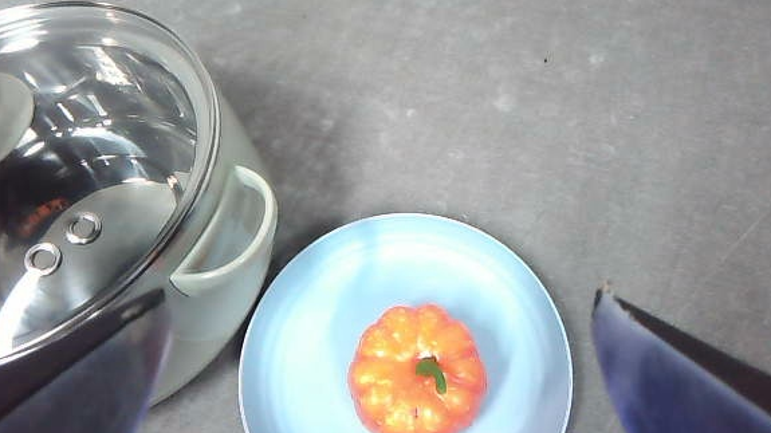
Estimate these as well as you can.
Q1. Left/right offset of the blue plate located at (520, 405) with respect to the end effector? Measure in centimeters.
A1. right by 8.3 cm

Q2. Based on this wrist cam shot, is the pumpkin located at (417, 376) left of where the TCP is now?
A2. nope

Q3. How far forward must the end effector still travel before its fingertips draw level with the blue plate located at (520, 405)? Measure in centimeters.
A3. 17.8 cm

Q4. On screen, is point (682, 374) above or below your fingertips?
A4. below

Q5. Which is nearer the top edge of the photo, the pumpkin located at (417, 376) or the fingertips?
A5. the fingertips

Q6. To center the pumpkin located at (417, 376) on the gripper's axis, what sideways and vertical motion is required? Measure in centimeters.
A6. right by 1.9 cm; down by 14.0 cm

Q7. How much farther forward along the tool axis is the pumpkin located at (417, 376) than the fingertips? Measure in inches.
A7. 6.0 in

